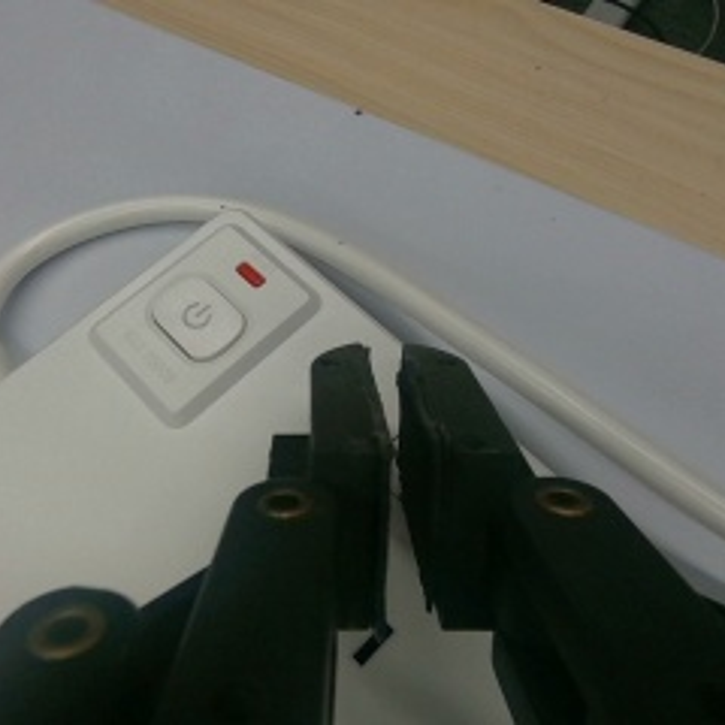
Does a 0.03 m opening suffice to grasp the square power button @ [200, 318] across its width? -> yes
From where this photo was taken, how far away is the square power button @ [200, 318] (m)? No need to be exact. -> approx. 0.13 m
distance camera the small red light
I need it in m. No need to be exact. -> approx. 0.13 m
